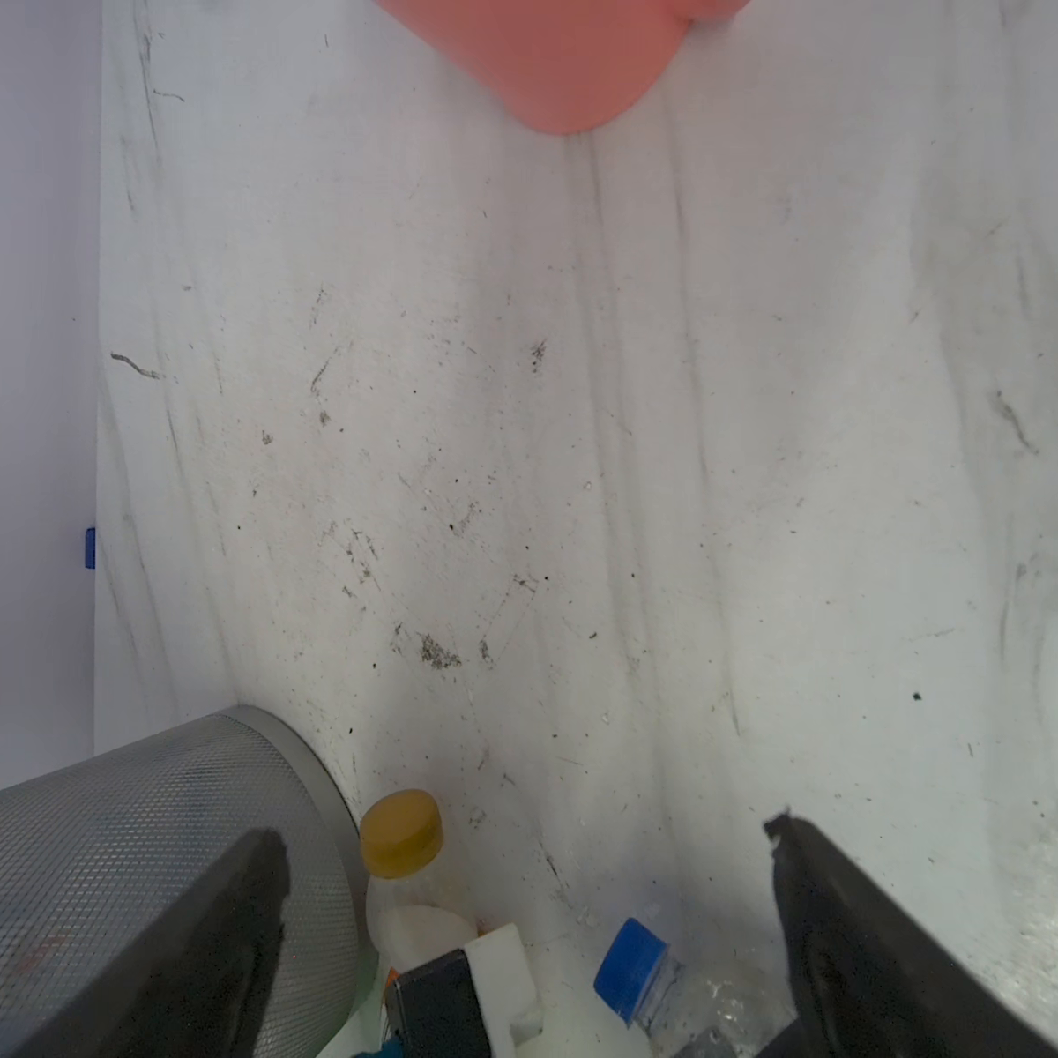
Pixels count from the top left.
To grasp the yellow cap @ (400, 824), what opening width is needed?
about 4.0 cm
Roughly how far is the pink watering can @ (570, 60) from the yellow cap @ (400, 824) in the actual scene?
about 31.1 cm
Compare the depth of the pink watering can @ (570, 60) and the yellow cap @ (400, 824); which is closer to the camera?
the pink watering can
